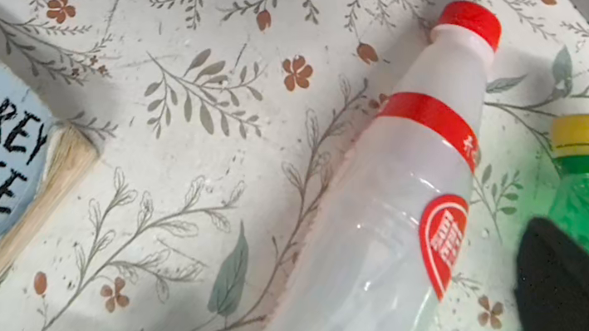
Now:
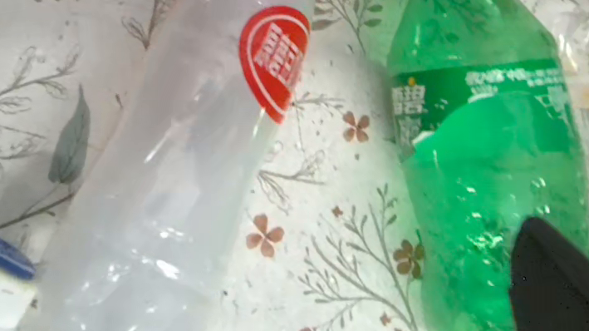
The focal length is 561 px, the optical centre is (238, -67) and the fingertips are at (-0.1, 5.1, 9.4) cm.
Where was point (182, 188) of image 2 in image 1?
out of view
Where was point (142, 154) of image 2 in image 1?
[327, 314]
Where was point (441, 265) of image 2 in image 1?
out of view
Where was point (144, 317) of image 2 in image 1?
out of view
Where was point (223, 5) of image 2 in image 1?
[395, 180]
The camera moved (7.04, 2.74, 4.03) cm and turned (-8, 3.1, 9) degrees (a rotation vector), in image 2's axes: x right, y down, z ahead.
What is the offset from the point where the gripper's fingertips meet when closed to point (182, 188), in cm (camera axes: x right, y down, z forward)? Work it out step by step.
Match in image 1: out of view, so can't triangulate
Depth by eye ≈ 17.8 cm
Right of the camera ≈ -1.8 cm
Down from the camera ≈ 7.6 cm
Offset = (right, down, depth) - fingertips = (-1.8, 7.6, 17.8) - (-0.1, 5.1, 9.4) = (-1.7, 2.5, 8.4) cm
Between the fingers? no
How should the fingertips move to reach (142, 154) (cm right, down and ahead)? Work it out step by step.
Match in image 1: (327, 314)
Lens distortion: small
Corrected for the turn = (327, 314) rotated by (8, -3.1, -9) degrees = (338, 192)
Disparity in x = 338 - 142 = 196 px
Pixels from centre = 338 - 238 = 100 px
Depth = (focal length · move right - pixels from centre · move ahead) / disparity = (561 · 7.04 - 100 · 4.03) / 196 = (3949.44 - 403) / 196 = 3546.44 / 196 = 18.1 cm
Right of the camera ≈ -3.1 cm
Down from the camera ≈ 6.7 cm
Offset = (right, down, depth) - fingertips = (-3.1, 6.7, 18.1) - (-0.1, 5.1, 9.4) = (-3.0, 1.6, 8.7) cm
Between the fingers? no
